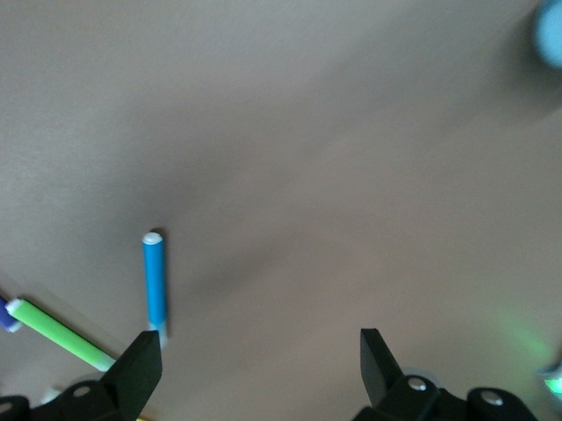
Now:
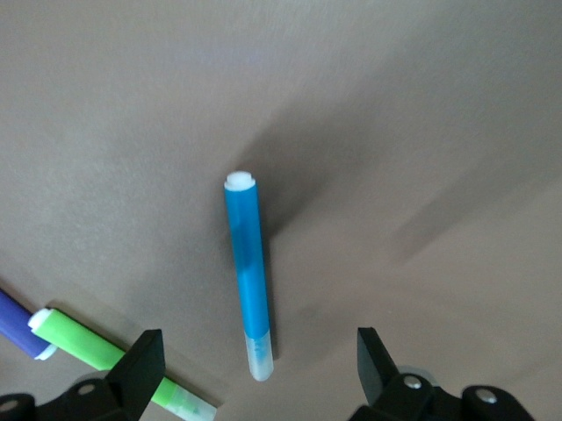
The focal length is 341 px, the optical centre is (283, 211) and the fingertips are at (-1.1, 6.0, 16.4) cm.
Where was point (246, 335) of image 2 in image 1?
[149, 321]
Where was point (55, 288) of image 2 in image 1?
[25, 285]
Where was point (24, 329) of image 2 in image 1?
[2, 311]
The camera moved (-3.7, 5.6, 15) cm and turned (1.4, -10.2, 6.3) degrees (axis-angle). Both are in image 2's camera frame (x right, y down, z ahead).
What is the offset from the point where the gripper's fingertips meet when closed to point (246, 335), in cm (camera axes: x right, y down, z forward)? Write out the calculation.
In image 1: (149, 321)
Lens distortion: small, but the point shifts too little to triangulate reliably
Depth ≈ 20.5 cm
Right of the camera = (x − centre x) × depth / focal length = (246 − 283) × 20.5 / 341 = -2.2 cm
Down from the camera = (y − centre y) × depth / focal length = (335 − 211) × 20.5 / 341 = 7.5 cm
From the fingertips = (right, down, depth) − fingertips = (-2.2, 7.5, 20.5) − (-1.1, 6.0, 16.4) = (-1.1, 1.5, 4.1) cm
Would closing now pinch that exact spot? no
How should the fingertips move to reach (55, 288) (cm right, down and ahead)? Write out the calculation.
In image 1: (25, 285)
Lens distortion: small
Corrected for the turn = (25, 285) rotated by (-1.4, 10.2, -6.3) degrees = (117, 308)
Parallax in x = 117 − 55 = 62 px
Pixels from centre = 117 − 283 = -166 px
Depth = (focal length × move right − pixels from centre × move ahead) / parallax = (341 × (-3.7) − (-166) × 15) / 62 = (-1261.7 − (-2490)) / 62 = 1228.3 / 62 = 19.8 cm
Right of the camera ≈ -13.4 cm
Down from the camera ≈ 4.5 cm
From the fingertips = (right, down, depth) − fingertips = (-13.4, 4.5, 19.8) − (-1.1, 6.0, 16.4) = (-12.3, -1.5, 3.4) cm
Would closing now pinch that exact spot? no
